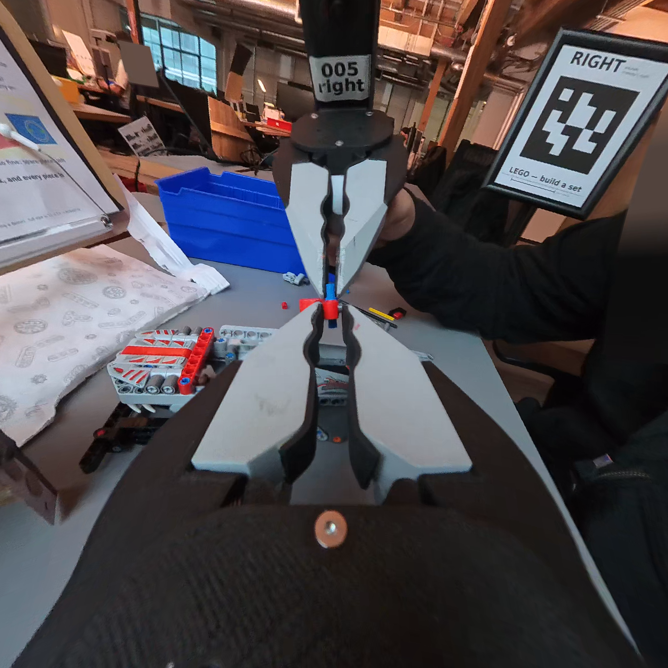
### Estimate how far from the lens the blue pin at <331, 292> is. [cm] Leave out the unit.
14.8

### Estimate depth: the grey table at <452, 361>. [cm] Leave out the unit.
35.7

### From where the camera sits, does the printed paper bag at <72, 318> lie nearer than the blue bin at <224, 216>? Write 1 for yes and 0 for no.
1

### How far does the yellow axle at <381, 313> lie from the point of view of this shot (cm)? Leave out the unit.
41.2

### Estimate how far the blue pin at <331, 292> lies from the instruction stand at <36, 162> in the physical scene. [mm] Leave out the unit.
326

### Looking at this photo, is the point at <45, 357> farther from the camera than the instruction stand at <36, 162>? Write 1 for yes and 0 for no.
0

